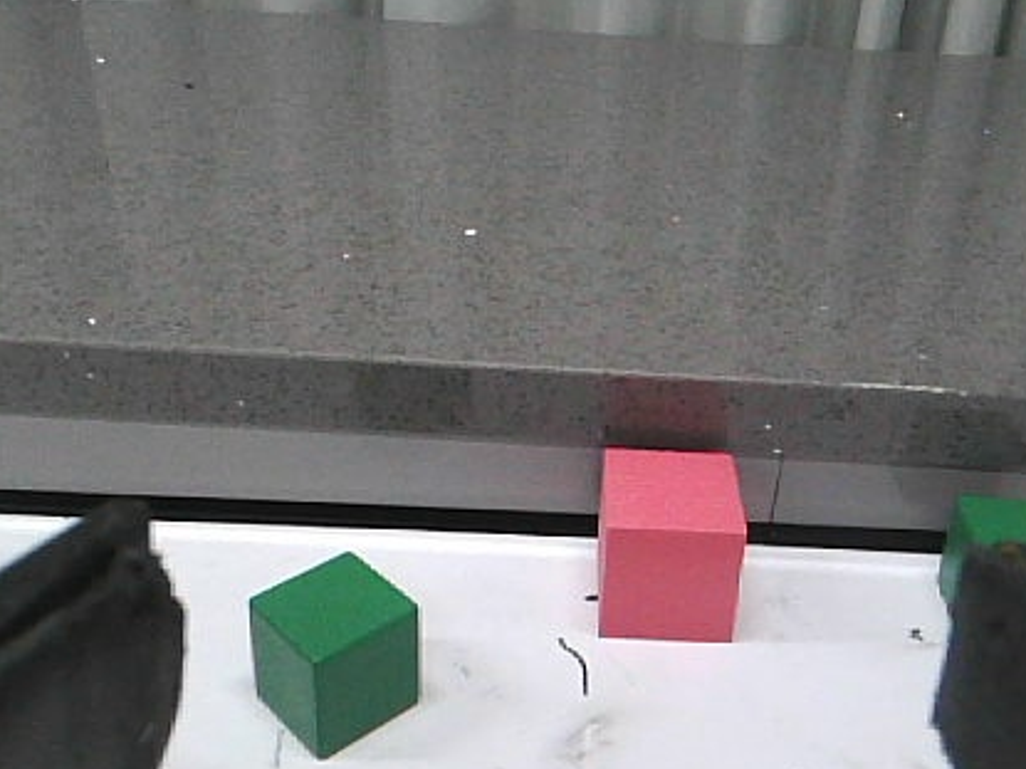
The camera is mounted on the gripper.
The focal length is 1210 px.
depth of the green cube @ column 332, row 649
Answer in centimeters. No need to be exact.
45cm, roughly.
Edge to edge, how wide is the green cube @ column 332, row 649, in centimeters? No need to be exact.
Probably around 7cm.
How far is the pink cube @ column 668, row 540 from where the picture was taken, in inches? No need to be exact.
Close to 20in.
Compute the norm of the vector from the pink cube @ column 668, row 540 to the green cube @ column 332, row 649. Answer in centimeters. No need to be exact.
14cm
